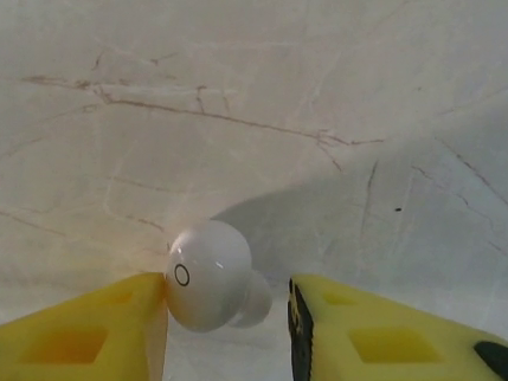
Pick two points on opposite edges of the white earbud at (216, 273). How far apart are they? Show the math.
True span: about 2.0 cm
Endpoints: (210, 221), (223, 325)
Span in pixels = sqrt((223 - 210)^2 + (325 - 221)^2) = 105 px
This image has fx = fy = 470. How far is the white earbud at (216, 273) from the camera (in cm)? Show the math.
Depth = focal length * true span / span in pixels = 470 * 2.0 / 105 = 9.0 cm
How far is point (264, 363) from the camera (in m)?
0.116
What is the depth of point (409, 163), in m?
0.096
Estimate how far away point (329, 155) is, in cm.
9.1
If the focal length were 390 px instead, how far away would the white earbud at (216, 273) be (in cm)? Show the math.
Depth = focal length * true span / span in pixels = 390 * 2.0 / 105 = 7.4 cm
